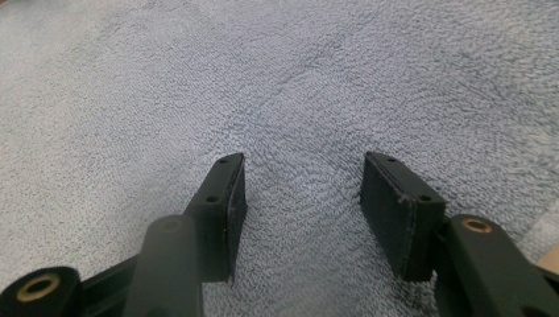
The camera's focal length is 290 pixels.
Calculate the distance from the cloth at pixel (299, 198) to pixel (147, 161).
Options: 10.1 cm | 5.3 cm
10.1 cm
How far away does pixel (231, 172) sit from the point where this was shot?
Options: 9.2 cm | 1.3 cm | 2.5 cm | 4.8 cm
9.2 cm
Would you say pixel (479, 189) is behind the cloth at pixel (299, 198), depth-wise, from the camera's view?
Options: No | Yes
No
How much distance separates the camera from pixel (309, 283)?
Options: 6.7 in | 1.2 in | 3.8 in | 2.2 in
3.8 in
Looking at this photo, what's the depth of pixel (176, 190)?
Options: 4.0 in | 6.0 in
6.0 in
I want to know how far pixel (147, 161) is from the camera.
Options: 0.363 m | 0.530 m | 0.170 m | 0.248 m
0.170 m
